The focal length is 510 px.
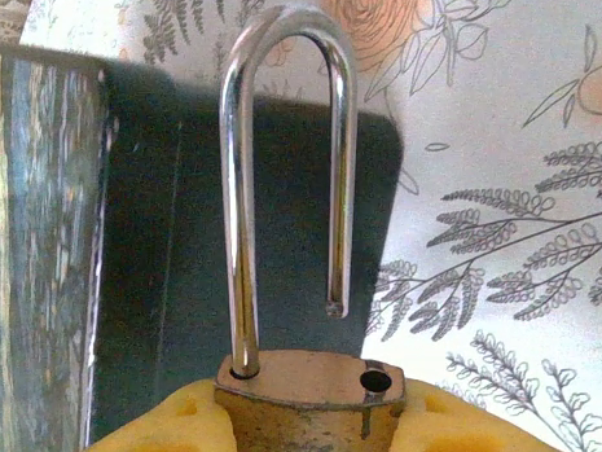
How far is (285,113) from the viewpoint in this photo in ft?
0.38

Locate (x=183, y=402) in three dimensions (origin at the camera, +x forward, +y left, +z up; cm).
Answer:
(8.5, 2.0, -3.0)

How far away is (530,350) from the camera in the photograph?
120mm

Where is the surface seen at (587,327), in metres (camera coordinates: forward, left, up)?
(0.109, -0.063, -0.022)

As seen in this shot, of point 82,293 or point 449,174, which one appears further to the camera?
point 449,174

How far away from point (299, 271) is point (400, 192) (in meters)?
0.04

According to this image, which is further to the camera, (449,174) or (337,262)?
(449,174)

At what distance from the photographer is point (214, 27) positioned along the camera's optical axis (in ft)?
0.73

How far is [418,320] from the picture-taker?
5.68 inches

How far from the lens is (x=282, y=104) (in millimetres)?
117

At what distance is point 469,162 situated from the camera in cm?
13.0

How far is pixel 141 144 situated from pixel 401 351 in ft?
0.32

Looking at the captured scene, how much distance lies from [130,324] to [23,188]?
57 millimetres

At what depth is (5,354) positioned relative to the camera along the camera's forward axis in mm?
163

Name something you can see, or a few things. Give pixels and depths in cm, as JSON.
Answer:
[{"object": "padlock", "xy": [307, 425], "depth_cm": 8.3}]

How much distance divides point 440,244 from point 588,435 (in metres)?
0.06

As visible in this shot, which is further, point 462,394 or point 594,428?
point 462,394

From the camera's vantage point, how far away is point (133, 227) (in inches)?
3.85
